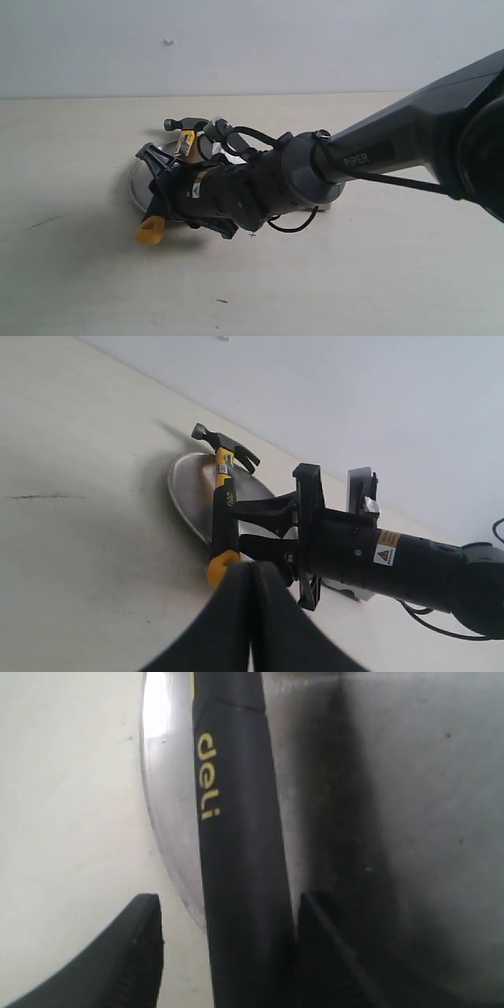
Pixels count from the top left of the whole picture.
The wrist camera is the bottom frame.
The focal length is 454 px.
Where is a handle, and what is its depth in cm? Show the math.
Position in the image: (237, 826)
Endpoints: (198, 824), (279, 814)
Size in the image = √((279 − 198)² + (824 − 814)²) = 82 px
Actual size ≈ 2.2 cm
Depth = focal length × actual size ÷ size in the image = 454 × 2.2 ÷ 82 = 12.2 cm
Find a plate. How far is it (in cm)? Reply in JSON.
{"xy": [392, 780], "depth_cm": 12.9}
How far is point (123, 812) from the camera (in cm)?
25.9
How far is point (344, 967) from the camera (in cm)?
8.2
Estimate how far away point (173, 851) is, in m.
0.195
